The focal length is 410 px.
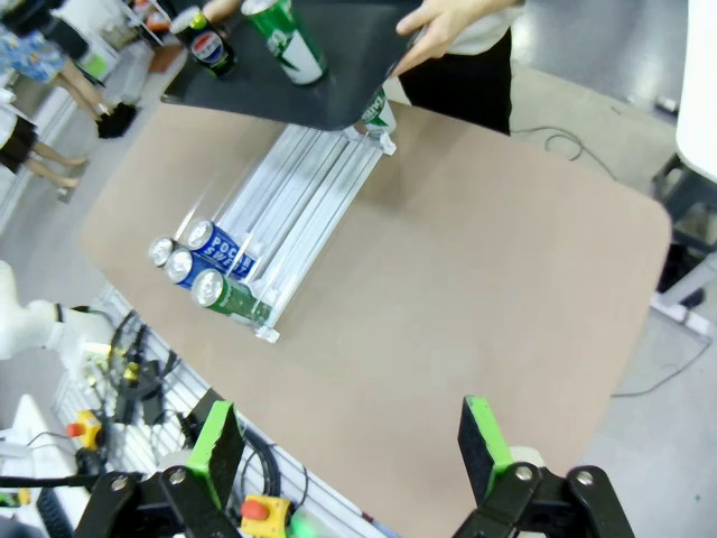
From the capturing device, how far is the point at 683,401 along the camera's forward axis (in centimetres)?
110.8

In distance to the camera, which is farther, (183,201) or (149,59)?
(149,59)

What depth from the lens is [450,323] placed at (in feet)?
1.791

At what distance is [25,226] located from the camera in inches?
111.41

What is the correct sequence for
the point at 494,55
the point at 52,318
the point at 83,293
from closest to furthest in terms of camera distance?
the point at 494,55
the point at 52,318
the point at 83,293

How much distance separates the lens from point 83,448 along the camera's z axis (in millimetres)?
798

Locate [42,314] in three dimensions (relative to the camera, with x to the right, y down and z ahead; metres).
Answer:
(-0.734, 0.081, 0.737)

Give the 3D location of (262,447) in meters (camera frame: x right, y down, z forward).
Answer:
(-0.186, 0.323, 0.722)

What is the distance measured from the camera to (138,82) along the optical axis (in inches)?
105.56

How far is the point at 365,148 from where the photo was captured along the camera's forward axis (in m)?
0.671

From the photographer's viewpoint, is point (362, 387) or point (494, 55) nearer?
point (362, 387)

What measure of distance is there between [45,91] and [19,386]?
9.392 feet

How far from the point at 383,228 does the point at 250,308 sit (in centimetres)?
23.4

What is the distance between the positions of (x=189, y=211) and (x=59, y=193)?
2.793 metres

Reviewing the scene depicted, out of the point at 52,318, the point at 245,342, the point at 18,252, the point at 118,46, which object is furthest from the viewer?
the point at 118,46

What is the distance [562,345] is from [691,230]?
130.4 centimetres

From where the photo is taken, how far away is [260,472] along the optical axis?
0.712 m

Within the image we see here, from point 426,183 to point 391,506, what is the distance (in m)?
0.478

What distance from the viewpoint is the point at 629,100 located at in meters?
1.462

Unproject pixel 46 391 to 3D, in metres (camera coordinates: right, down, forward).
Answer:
(-2.077, 0.745, 2.063)

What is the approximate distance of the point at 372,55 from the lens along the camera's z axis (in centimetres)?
47.0

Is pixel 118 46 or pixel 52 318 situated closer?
pixel 52 318

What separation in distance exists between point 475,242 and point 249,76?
0.415 meters
